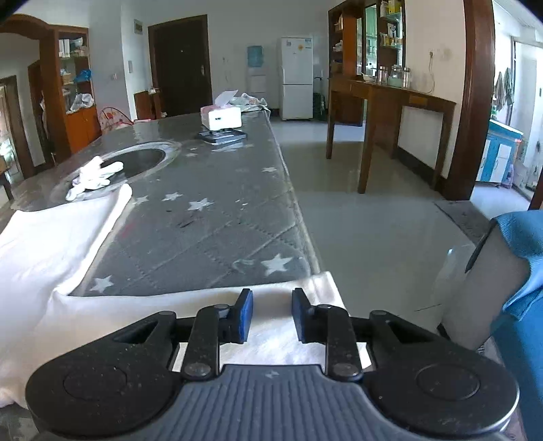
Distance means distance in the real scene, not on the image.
Between the spot at x=420, y=337 and the spot at x=214, y=240, the distance is 19 centimeters.
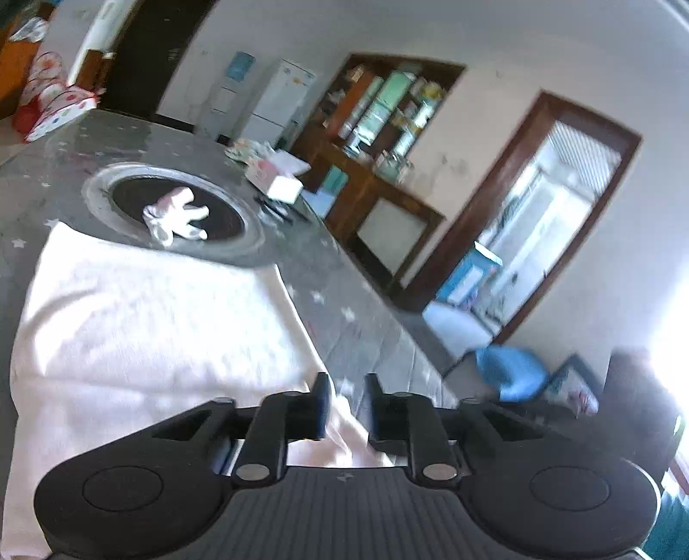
Between the spot at x=594, y=166 and the spot at x=185, y=325, the distance is 332 centimeters.
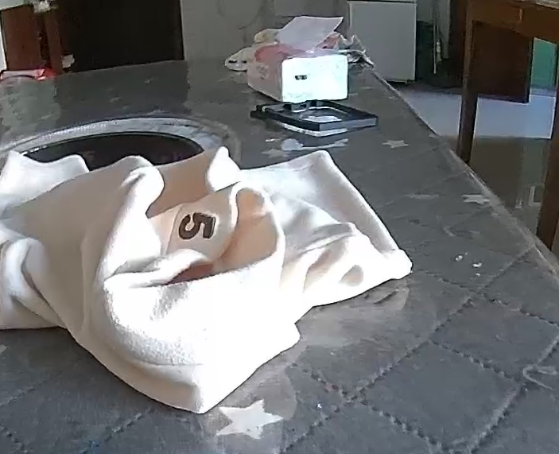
Between the spot at x=244, y=381 and the spot at x=158, y=377, the distance is 4 centimeters.
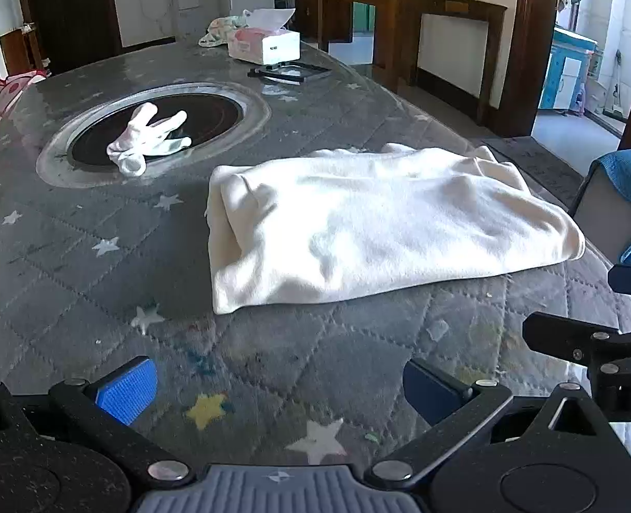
Between the spot at x=331, y=176 and the spot at x=356, y=492, the distance is 26 centimeters.
